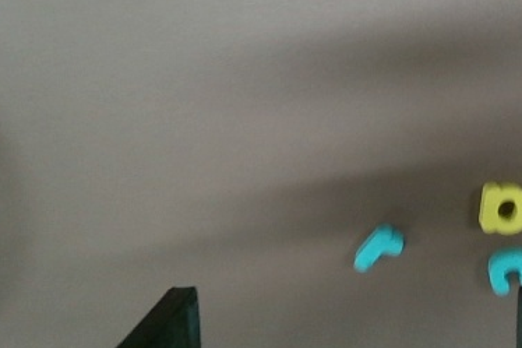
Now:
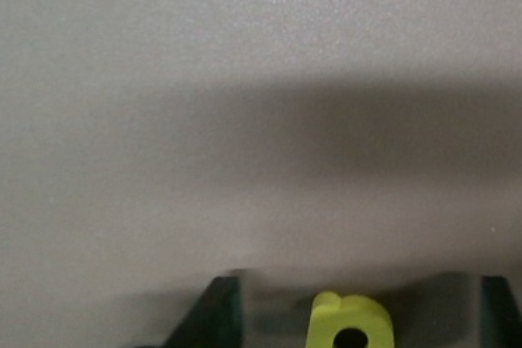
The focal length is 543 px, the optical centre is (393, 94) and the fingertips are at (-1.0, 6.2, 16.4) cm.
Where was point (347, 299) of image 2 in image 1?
[503, 184]
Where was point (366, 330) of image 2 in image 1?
[515, 201]
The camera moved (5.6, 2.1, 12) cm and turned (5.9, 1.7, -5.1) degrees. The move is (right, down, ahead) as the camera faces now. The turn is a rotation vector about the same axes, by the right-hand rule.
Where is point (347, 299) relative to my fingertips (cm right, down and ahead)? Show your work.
In image 1: (503, 184)
Lens distortion: small
Without the rotation = (503, 184) rotated by (-5.9, -1.7, 5.1) degrees = (478, 251)
Disparity in x = 478 - 347 = 131 px
Pixels from centre = 478 - 393 = 85 px
Depth = (focal length * move right - pixels from centre * move ahead) / disparity = (543 * 5.6 - 85 * 12) / 131 = (3040.8 - 1020) / 131 = 2020.8 / 131 = 15.4 cm
Right of the camera = (x - centre x) * depth / focal length = (347 - 393) * 15.4 / 543 = -1.3 cm
Down from the camera = (y - centre y) * depth / focal length = (299 - 94) * 15.4 / 543 = 5.8 cm
From the fingertips = (right, down, depth) - fingertips = (-1.3, 5.8, 15.4) - (-1.0, 6.2, 16.4) = (-0.3, -0.4, -1.0) cm
Would closing now pinch that exact spot? yes
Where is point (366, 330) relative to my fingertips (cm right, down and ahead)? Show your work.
In image 1: (515, 201)
Lens distortion: small
Without the rotation = (515, 201) rotated by (-5.9, -1.7, 5.1) degrees = (489, 270)
Disparity in x = 489 - 366 = 123 px
Pixels from centre = 489 - 393 = 96 px
Depth = (focal length * move right - pixels from centre * move ahead) / disparity = (543 * 5.6 - 96 * 12) / 123 = (3040.8 - 1152) / 123 = 1888.8 / 123 = 15.4 cm
Right of the camera = (x - centre x) * depth / focal length = (366 - 393) * 15.4 / 543 = -0.8 cm
Down from the camera = (y - centre y) * depth / focal length = (330 - 94) * 15.4 / 543 = 6.7 cm
From the fingertips = (right, down, depth) - fingertips = (-0.8, 6.7, 15.4) - (-1.0, 6.2, 16.4) = (0.2, 0.5, -1.0) cm
Would closing now pinch that exact spot? yes
